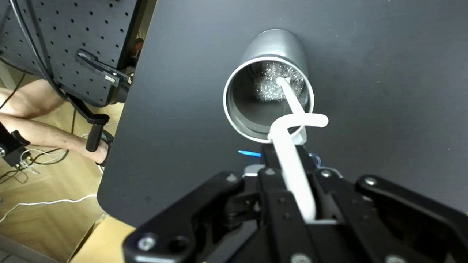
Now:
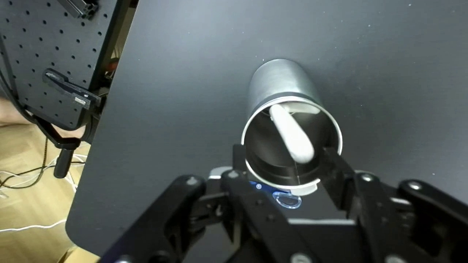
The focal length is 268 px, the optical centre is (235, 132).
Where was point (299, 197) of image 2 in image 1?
hidden
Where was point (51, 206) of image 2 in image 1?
[78, 182]
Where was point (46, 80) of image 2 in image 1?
[78, 60]
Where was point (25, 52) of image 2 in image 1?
[58, 33]
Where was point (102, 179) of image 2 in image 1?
[130, 152]
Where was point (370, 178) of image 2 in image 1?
on the gripper
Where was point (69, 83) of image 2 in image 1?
[99, 62]
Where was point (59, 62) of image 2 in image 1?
[89, 42]
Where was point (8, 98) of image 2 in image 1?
[45, 77]
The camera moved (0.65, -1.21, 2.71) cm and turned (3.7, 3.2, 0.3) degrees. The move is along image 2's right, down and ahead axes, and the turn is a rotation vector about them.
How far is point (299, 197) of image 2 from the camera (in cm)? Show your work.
Same point in image 1: hidden, so can't triangulate
Depth ≈ 51.2 cm
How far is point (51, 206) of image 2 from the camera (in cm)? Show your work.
Same point in image 1: (78, 182)
Lens distortion: small
With the camera's turn undone = (78, 182) rotated by (-3.7, -3.2, -0.3) degrees = (55, 203)
Shift in x = 55 − 51 = 4 px, too small to triangulate
Depth ≈ 161.6 cm
